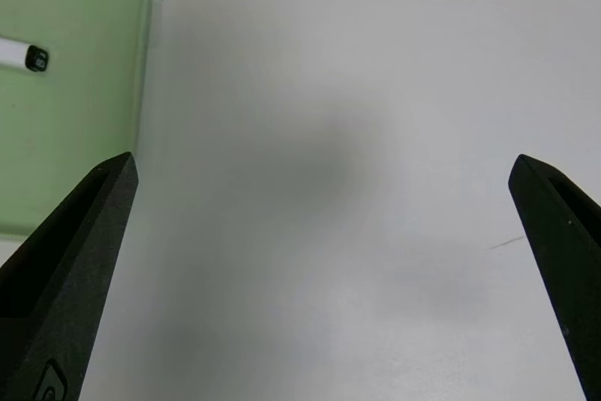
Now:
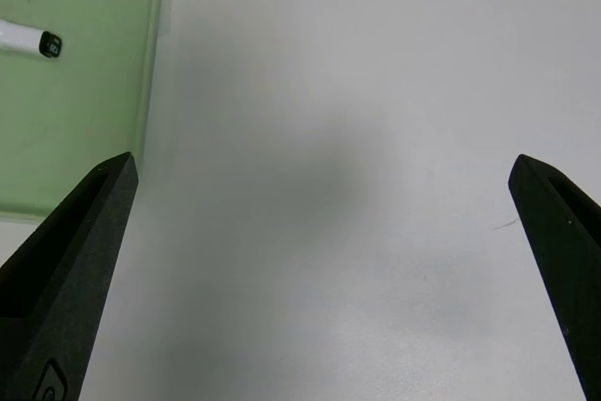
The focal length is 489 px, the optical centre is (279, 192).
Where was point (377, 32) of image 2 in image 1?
[373, 44]
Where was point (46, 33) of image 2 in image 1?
[32, 47]
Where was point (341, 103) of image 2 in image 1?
[337, 117]
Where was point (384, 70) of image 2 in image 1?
[380, 83]
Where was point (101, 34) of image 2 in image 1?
[89, 46]
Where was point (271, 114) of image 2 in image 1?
[266, 129]
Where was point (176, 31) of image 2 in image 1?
[166, 43]
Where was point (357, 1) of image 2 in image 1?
[352, 11]
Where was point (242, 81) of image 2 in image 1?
[235, 95]
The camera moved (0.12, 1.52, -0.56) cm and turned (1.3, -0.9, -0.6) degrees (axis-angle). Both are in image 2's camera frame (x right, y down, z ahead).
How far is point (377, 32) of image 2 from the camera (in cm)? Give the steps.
In image 1: (373, 44)
Lens distortion: small
With the camera's turn undone = (373, 44) rotated by (-1.3, 0.9, 0.6) degrees = (382, 57)
Shift in y = 57 - 32 = 25 px
Pixels from centre = 57 - 192 = -135 px
Depth = (focal length * move down - pixels from centre * move ahead) / shift = (489 * 1.52 - (-135) * (-0.56)) / 25 = (743.28 - 75.6) / 25 = 667.68 / 25 = 26.7 cm
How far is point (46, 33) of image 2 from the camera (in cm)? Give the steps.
In image 1: (32, 47)
Lens distortion: small
With the camera's turn undone = (32, 47) rotated by (-1.3, 0.9, 0.6) degrees = (45, 58)
Shift in y = 58 - 33 = 25 px
Pixels from centre = 58 - 192 = -134 px
Depth = (focal length * move down - pixels from centre * move ahead) / shift = (489 * 1.52 - (-134) * (-0.56)) / 25 = (743.28 - 75.04) / 25 = 668.24 / 25 = 26.7 cm
